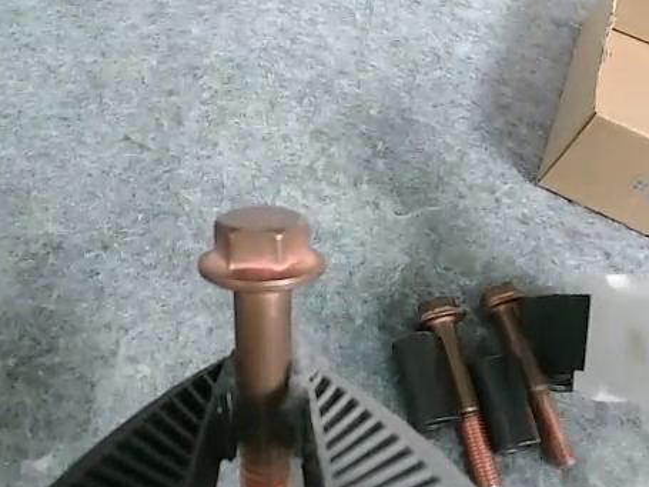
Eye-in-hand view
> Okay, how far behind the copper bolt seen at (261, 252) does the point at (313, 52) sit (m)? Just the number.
0.236
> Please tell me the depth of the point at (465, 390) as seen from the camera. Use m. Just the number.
0.238
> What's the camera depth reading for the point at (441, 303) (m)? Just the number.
0.253
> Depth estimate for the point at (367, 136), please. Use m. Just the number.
0.311
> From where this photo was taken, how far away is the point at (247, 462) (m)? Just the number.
0.112
